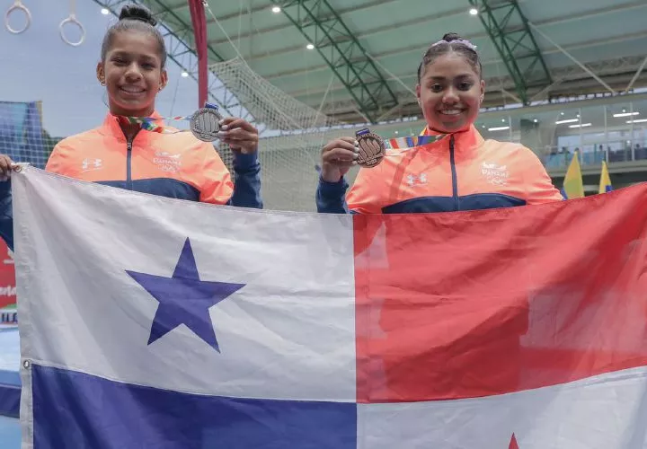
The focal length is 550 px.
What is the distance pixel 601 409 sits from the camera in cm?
160

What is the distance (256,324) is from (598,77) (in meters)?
16.0

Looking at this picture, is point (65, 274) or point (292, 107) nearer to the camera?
point (65, 274)

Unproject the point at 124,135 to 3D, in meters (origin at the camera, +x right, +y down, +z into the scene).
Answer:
(-0.69, -0.31, 1.91)

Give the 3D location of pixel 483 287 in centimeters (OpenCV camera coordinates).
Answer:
(49, 19, 169)

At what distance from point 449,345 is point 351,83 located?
642 inches

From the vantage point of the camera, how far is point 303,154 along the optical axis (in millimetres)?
10172

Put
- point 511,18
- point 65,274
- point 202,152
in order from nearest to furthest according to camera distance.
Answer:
point 65,274 < point 202,152 < point 511,18

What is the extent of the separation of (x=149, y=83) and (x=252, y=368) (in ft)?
3.34

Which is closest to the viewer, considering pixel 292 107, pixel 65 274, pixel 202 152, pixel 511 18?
pixel 65 274

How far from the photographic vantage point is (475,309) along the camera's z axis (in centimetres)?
166

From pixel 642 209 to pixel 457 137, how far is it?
0.61 meters

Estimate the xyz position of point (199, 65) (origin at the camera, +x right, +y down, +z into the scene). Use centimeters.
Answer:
(-139, -179, 620)

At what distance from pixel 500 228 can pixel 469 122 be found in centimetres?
39

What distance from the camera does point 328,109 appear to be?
18.7m

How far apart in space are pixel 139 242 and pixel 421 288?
0.87m

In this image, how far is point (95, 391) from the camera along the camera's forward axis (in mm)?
1544

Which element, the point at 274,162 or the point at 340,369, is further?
the point at 274,162

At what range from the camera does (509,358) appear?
5.35ft

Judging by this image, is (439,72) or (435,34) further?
(435,34)

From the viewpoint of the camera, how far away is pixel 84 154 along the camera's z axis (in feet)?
6.10

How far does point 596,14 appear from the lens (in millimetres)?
12602

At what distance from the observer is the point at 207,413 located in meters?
1.57
